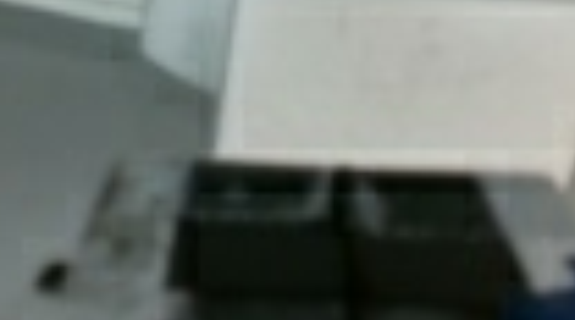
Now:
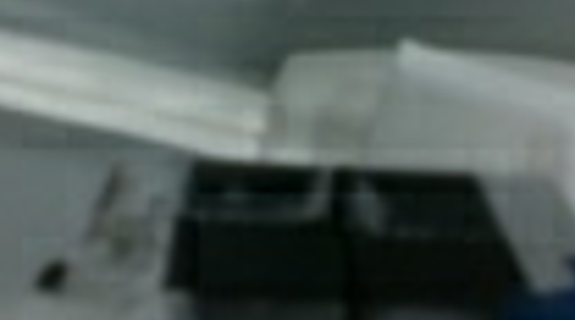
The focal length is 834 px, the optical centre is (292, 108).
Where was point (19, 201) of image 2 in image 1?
out of view
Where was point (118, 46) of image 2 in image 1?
out of view
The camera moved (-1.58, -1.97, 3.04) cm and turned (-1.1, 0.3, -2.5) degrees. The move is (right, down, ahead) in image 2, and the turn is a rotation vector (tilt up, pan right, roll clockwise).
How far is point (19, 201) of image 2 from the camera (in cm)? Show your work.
Same point in image 1: out of view, so can't triangulate
Estimated depth ~ 9.0 cm
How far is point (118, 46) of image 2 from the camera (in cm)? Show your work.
Same point in image 1: out of view, so can't triangulate
Estimated depth ~ 8.0 cm
